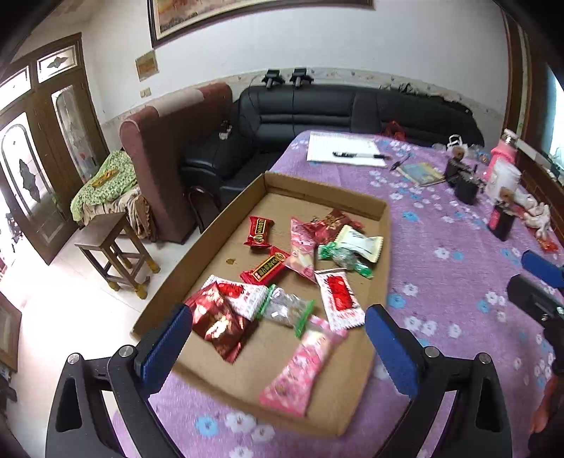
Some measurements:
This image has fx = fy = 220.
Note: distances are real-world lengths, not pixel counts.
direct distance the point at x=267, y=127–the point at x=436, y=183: 123.3 centimetres
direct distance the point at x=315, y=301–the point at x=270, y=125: 141.3 centimetres
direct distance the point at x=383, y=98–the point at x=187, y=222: 157.4 centimetres
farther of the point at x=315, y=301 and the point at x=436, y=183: the point at x=436, y=183
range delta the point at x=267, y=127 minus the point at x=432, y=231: 104.8 centimetres
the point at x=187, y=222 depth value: 139.4 centimetres
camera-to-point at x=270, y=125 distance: 132.4 centimetres
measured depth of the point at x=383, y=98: 105.9 centimetres
